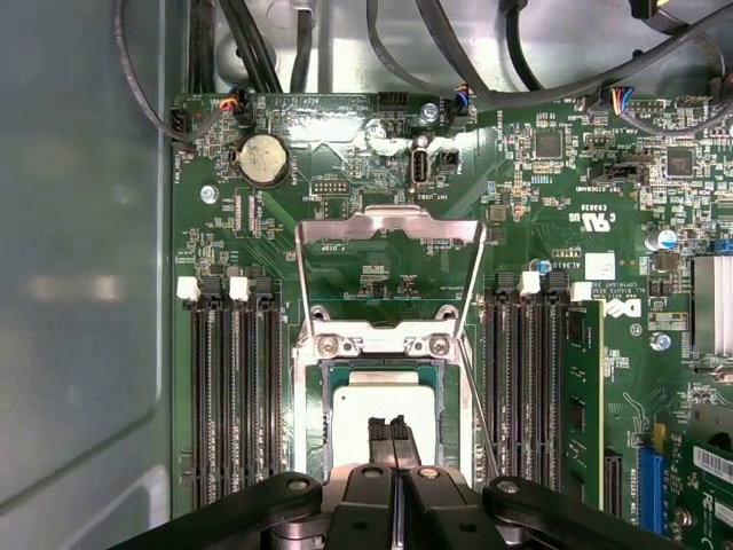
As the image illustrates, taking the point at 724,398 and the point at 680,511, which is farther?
the point at 724,398

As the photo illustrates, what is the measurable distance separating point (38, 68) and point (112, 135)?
36 millimetres

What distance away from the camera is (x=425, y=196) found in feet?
0.646

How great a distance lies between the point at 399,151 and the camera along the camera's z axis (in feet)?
0.646

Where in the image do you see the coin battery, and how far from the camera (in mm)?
(262, 159), 190 mm

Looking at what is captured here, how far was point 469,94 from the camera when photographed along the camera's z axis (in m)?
0.196

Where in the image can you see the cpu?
(362, 411)

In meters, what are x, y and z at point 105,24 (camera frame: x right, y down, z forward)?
(-0.085, -0.085, 0.148)

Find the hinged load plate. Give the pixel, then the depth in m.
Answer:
(388, 227), 0.144 m

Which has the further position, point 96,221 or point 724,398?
point 724,398

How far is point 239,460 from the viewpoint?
193 millimetres

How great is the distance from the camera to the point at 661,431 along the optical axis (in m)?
0.190

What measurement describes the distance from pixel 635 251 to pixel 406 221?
11.9cm

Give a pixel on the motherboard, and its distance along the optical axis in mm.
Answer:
(378, 173), 197 mm

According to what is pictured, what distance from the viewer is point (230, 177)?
19.6 cm

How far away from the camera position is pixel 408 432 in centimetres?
15.2

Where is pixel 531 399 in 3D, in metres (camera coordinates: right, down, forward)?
(0.072, 0.050, 0.194)

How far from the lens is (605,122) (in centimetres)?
19.8

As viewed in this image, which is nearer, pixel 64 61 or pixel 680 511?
pixel 64 61

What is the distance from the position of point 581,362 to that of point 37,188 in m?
0.189
